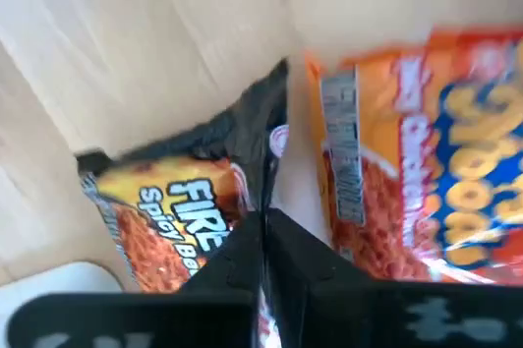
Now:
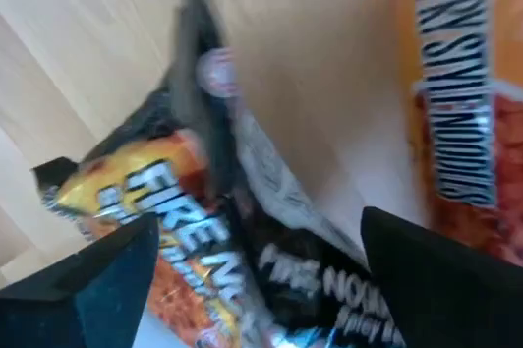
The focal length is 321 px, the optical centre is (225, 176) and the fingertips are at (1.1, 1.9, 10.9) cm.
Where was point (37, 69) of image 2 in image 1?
[33, 100]
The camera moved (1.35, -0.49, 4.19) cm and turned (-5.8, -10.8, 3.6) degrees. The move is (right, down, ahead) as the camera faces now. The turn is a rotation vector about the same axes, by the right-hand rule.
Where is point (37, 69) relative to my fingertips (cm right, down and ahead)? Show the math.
Match in image 1: (33, 100)
Lens distortion: small
With the camera's turn undone = (33, 100) rotated by (5.8, 10.8, -3.6) degrees = (99, 83)
Shift in x = 99 - 37 = 62 px
Pixels from centre = 99 - 225 = -126 px
Depth = (focal length * move right - pixels from centre * move ahead) / shift = (321 * 1.35 - (-126) * 4.19) / 62 = (433.35 - (-527.94)) / 62 = 961.29 / 62 = 15.5 cm
Right of the camera = (x - centre x) * depth / focal length = (37 - 225) * 15.5 / 321 = -9.1 cm
Down from the camera = (y - centre y) * depth / focal length = (69 - 176) * 15.5 / 321 = -5.2 cm
Offset = (right, down, depth) - fingertips = (-9.1, -5.2, 15.5) - (1.1, 1.9, 10.9) = (-10.2, -7.1, 4.6) cm
Between the fingers? no
